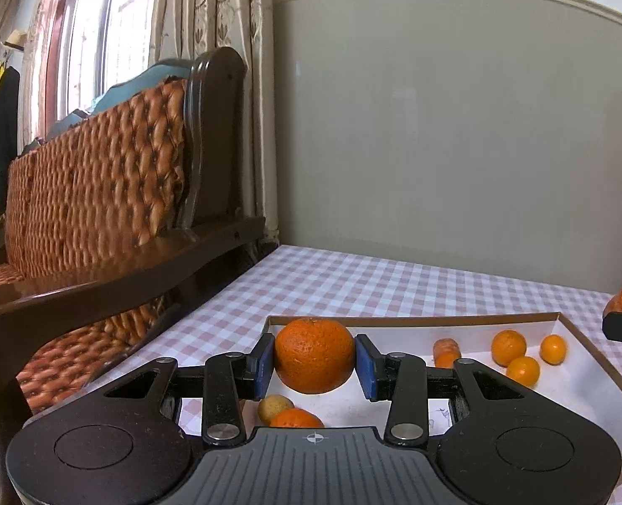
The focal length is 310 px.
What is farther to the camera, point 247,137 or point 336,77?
point 247,137

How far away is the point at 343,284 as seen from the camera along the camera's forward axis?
46.0 cm

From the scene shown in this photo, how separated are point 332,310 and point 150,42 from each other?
738 millimetres

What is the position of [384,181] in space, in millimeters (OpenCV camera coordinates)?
(134, -130, 552)

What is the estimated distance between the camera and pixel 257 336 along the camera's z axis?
0.336 meters

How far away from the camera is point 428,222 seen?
0.540 m

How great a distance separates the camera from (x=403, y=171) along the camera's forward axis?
531 millimetres

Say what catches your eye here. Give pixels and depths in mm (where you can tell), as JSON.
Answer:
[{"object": "woven cushion", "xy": [97, 194], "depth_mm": 574}, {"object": "shallow white tray", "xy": [584, 345]}]

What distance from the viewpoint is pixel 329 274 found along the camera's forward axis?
0.491m

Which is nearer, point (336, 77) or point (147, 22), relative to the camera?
point (336, 77)

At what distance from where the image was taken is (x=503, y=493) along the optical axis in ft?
0.113

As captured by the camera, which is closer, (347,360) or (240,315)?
(347,360)

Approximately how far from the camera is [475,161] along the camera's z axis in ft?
1.543

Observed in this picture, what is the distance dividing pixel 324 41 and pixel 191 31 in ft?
0.962

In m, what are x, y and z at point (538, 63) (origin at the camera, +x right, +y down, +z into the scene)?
(0.388, -0.333, 0.356)

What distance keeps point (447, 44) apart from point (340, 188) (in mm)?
347

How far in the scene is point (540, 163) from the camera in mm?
416

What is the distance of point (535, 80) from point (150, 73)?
0.771 m
